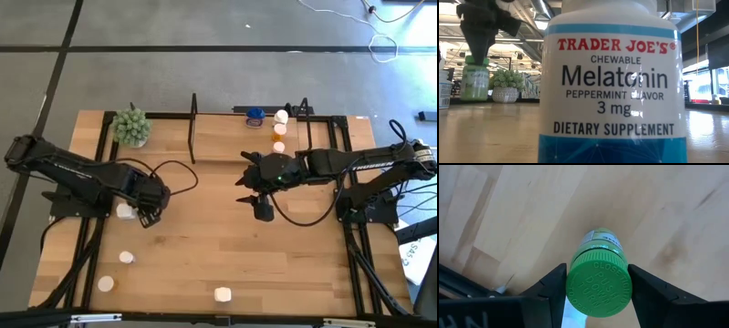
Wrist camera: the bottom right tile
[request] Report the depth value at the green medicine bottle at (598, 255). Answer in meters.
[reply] 0.095 meters
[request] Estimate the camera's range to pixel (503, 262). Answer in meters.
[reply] 0.215 meters
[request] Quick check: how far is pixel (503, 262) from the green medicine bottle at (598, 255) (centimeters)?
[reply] 17.8 centimeters
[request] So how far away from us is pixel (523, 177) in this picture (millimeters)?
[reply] 183 millimeters
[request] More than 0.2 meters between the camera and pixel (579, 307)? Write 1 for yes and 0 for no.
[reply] 0
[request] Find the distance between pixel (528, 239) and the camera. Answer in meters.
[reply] 0.205 meters
